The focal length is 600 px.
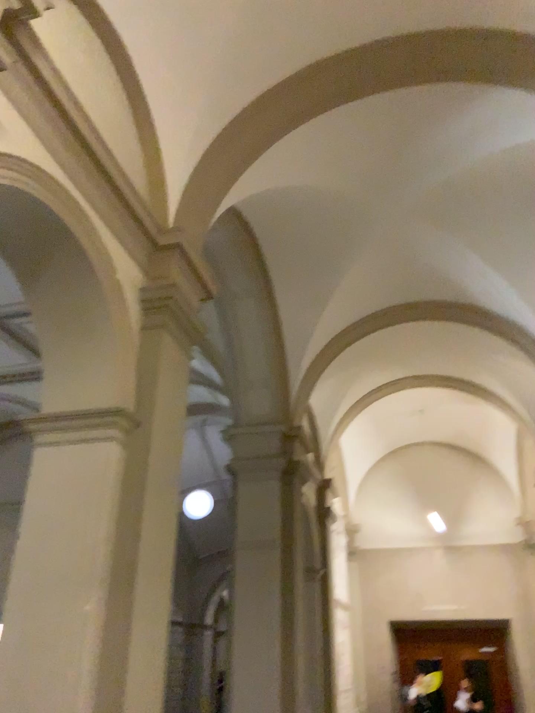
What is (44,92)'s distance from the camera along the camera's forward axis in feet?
10.9

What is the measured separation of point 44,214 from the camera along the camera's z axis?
11.3 ft

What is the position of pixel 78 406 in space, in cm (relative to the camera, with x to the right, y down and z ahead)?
(-128, 35, 402)

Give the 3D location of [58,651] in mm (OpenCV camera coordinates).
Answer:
(-1155, 1634, 3285)

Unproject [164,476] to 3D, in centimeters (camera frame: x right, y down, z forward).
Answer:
(-71, 83, 409)

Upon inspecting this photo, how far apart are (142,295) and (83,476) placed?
1334 millimetres

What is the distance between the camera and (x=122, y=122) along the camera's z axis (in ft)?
14.9

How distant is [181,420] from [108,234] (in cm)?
144

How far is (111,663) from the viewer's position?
339 centimetres

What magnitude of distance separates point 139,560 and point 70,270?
190 cm

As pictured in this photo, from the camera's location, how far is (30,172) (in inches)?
128

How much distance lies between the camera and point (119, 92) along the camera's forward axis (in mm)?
4547

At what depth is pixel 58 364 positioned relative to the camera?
4086 mm

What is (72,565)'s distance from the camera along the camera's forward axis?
3.50m

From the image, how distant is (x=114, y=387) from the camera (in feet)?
13.1
